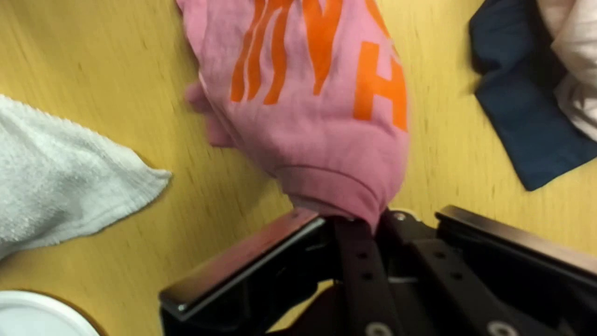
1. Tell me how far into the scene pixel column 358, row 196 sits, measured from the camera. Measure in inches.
Approximately 5.1 in.
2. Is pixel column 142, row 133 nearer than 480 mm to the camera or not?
yes
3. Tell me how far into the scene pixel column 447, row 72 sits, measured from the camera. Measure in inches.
11.8 in from the camera.
